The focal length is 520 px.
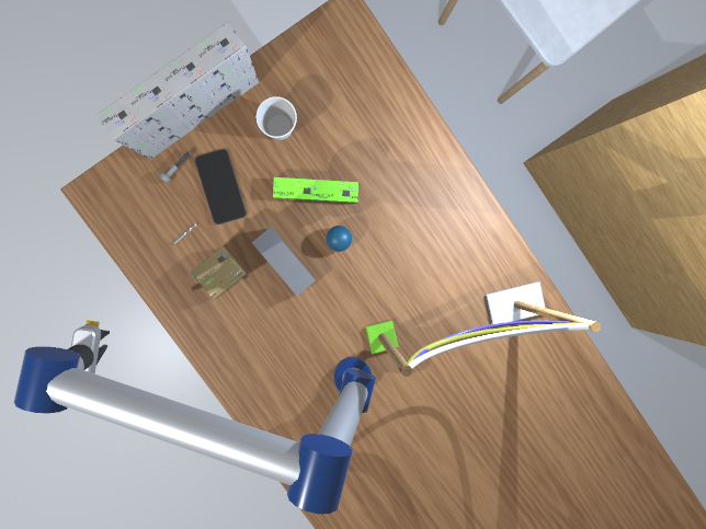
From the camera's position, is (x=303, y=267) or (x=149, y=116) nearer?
(x=149, y=116)

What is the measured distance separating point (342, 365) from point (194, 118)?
0.602 m

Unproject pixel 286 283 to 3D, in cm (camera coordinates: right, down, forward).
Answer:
(-14.1, 4.0, 110.8)

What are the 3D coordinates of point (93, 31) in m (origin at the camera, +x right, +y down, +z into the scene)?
(-0.973, -0.876, 1.976)

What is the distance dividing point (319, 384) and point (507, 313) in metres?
0.449

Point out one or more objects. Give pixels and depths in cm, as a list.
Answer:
- ball [339, 238]: 110.1 cm
- phone [220, 186]: 112.8 cm
- box [182, 94]: 93.6 cm

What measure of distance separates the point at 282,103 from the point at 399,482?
0.871 m

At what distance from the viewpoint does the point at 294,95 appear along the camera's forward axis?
3.743 feet

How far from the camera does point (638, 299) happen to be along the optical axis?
195.8 centimetres

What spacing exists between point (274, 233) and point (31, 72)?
150.1cm

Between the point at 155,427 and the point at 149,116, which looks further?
the point at 149,116

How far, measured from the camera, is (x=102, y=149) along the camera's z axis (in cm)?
199.2

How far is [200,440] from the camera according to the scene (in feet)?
2.012

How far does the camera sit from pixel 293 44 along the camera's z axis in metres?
1.137

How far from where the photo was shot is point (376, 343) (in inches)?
45.52

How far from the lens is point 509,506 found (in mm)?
1206

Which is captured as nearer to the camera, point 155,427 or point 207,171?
point 155,427

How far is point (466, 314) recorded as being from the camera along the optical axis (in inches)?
46.59
